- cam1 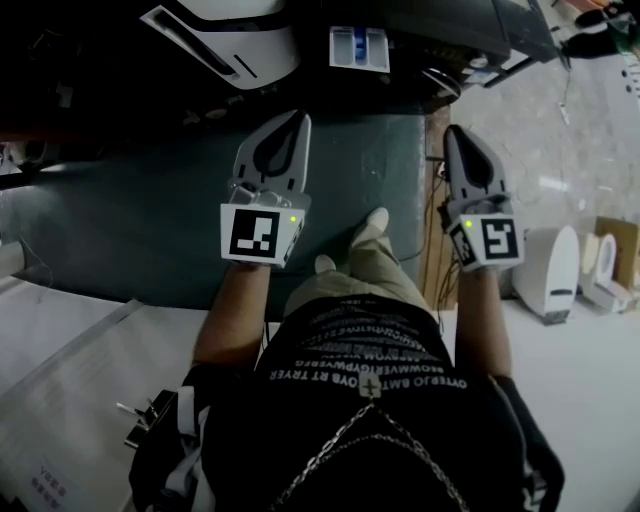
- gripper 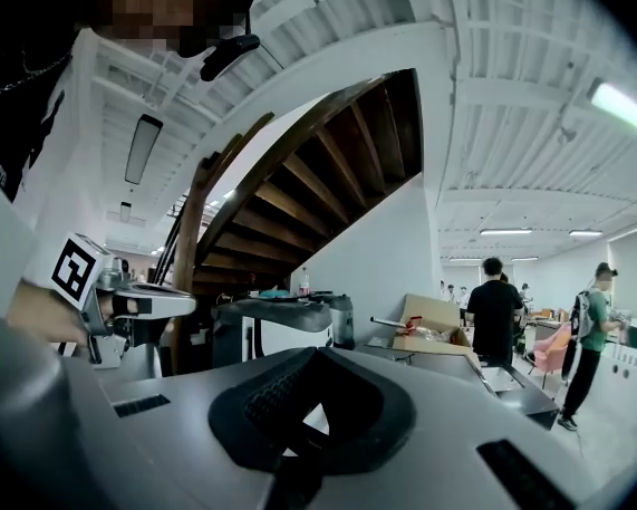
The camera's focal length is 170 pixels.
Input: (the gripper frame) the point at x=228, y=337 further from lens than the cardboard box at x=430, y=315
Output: No
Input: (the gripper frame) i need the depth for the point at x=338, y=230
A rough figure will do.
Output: Approx. 7 ft
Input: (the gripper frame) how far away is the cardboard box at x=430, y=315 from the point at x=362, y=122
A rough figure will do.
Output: Approx. 6 ft
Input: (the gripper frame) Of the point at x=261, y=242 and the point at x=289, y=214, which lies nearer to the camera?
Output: The point at x=289, y=214
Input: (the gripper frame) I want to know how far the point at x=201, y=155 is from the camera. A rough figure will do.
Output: Approx. 5 ft
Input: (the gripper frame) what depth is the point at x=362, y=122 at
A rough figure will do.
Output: Approx. 3 ft
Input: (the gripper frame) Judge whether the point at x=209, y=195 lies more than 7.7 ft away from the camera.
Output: No
